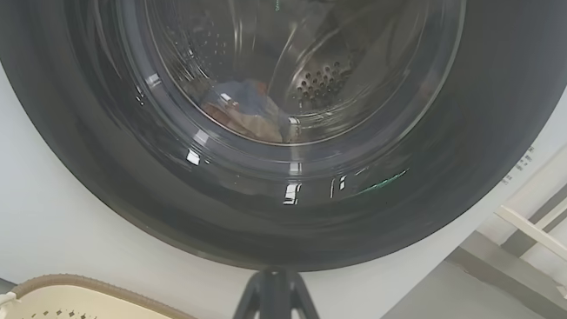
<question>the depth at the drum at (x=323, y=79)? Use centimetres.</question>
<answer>41.7 centimetres</answer>
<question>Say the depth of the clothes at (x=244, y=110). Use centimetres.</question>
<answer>43.4 centimetres</answer>
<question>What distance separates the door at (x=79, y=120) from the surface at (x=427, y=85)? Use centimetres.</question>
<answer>32.0 centimetres</answer>
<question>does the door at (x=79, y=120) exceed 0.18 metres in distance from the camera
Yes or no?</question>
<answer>Yes</answer>
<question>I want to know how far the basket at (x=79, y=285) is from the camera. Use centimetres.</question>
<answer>45.2 centimetres</answer>
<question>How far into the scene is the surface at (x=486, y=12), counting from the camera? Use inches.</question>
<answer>14.6 inches</answer>
